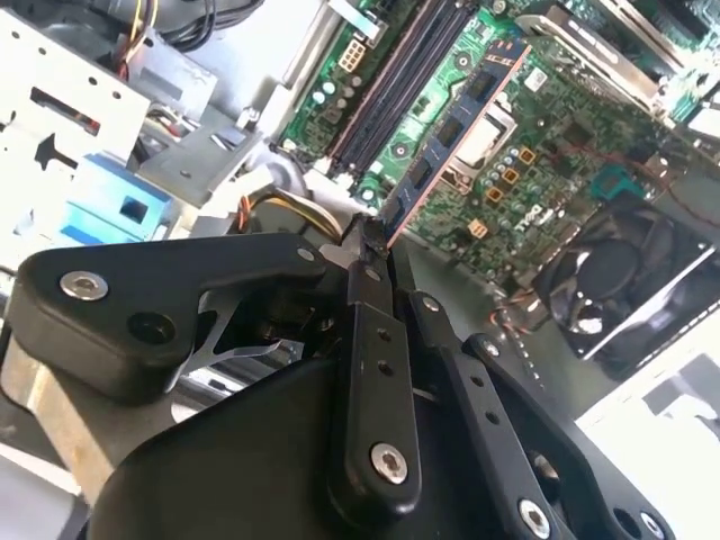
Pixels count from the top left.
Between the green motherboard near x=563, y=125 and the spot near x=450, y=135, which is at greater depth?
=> the green motherboard
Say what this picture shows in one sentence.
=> A black robotic gripper holds a memory stick above a green motherboard inside an open computer case.
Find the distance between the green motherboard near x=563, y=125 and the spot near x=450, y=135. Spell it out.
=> nine inches
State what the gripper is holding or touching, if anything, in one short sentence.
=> The gripper is holding a blue memory module with dark chips.
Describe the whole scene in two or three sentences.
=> The view looks down into an open computer case with a green circuit board, black memory slots, cables and metal brackets. A black gripper reaches in from the bottom with a blue memory module in its tips. A black fan sits on the right, and a bright blue part is on the left.
